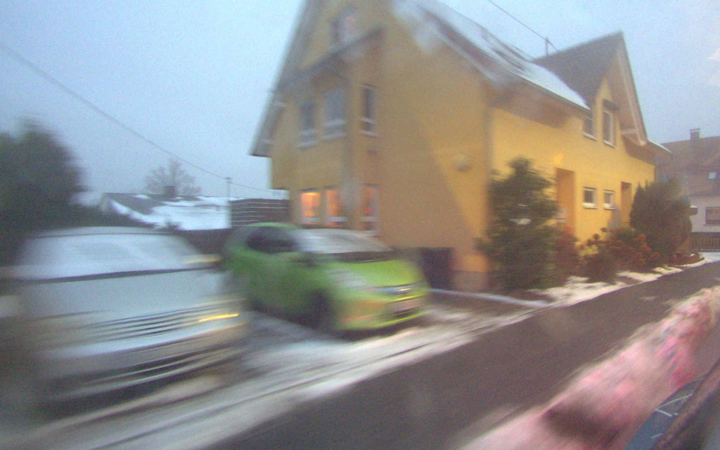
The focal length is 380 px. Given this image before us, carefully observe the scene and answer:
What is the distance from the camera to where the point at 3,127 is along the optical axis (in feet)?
29.3

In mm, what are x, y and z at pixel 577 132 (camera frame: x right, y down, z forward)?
(6678, -2743, 11732)

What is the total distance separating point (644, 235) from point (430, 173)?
6.85 meters

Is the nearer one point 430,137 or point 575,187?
point 430,137

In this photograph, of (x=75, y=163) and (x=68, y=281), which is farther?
(x=75, y=163)

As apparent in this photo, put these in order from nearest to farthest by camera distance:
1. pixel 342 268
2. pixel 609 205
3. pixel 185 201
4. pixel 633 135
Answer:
pixel 342 268 → pixel 609 205 → pixel 633 135 → pixel 185 201

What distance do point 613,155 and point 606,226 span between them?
259 centimetres

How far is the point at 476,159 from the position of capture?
28.2 ft

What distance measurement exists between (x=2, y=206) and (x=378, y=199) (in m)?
8.27

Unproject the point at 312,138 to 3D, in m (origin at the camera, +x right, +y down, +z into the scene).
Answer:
(-1.51, -2.65, 12.19)

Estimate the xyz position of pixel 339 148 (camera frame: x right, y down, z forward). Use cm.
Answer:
(-60, -211, 1095)

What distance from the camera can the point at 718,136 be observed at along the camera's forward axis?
32.4m

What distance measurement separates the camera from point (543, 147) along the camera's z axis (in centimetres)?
1022

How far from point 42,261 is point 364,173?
7893mm

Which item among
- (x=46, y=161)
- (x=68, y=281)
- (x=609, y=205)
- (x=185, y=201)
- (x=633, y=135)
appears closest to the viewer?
(x=68, y=281)

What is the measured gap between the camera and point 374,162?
10.9m

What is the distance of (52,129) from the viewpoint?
9.80 metres

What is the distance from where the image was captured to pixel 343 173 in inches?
425

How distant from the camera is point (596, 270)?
30.6 ft

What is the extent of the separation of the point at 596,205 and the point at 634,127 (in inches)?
169

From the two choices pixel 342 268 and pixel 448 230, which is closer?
pixel 342 268

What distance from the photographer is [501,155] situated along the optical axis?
8859mm

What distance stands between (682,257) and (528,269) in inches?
449
